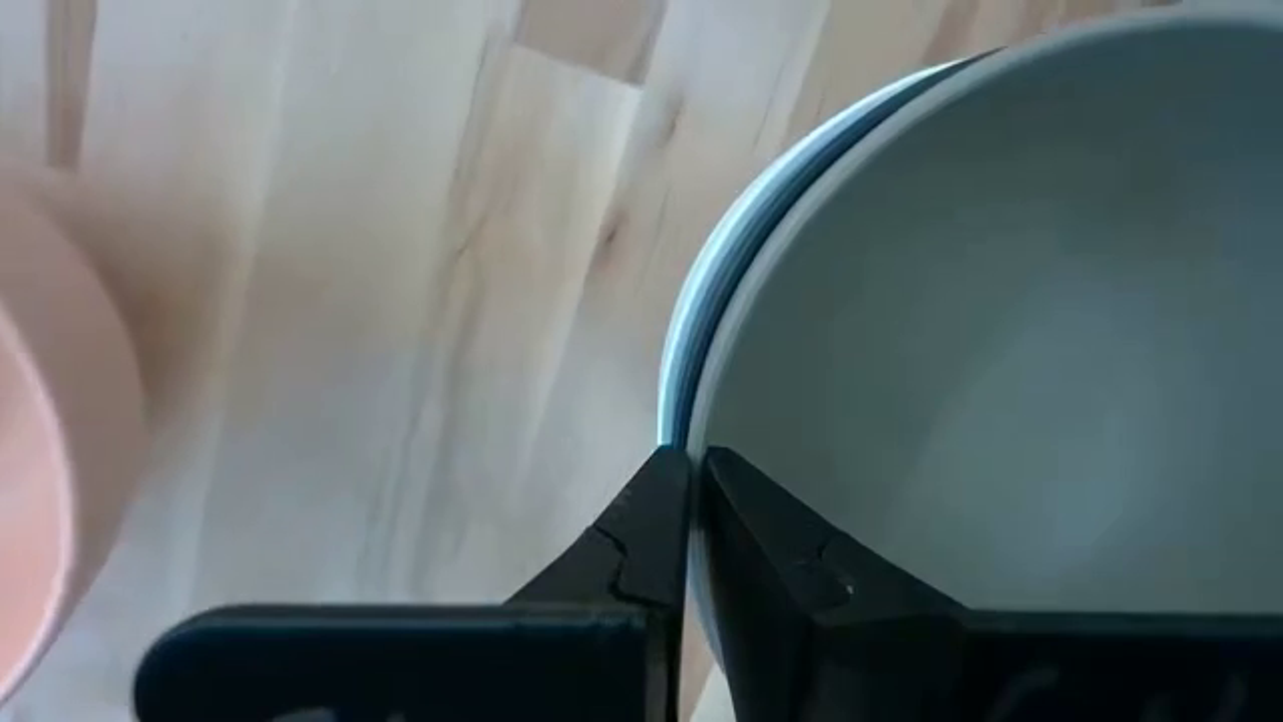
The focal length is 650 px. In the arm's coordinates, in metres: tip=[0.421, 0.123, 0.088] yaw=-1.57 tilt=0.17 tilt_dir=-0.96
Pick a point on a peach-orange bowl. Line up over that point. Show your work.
Peach-orange bowl: pixel (69, 370)
Spot straight below the gripper: (634, 349)
Error right in the image ≈ -0.115 m
Error up in the image ≈ 0.015 m (as if seen from straight overhead; perspective puts the point's pixel below the landing spot)
Image right, in the arm's axes = (cos(yaw), sin(yaw)) = (cos(-1.57), sin(-1.57)) = (0.001, -1.000)
Image up, in the arm's axes = (-sin(yaw), cos(yaw)) = (1.000, 0.001)
Move = error right × image right + error up × image up = -0.115 × (0.001, -1.000) + 0.015 × (1.000, 0.001) = (0.015, 0.115) m
Target = tip + move = (0.421, 0.123) + (0.015, 0.115) = (0.436, 0.238) m
Distance to move = √(0.015² + 0.115²) = 0.116 m
Lined up before the move (within 0.02 m)? 0.116 ≥ 0.02, so no
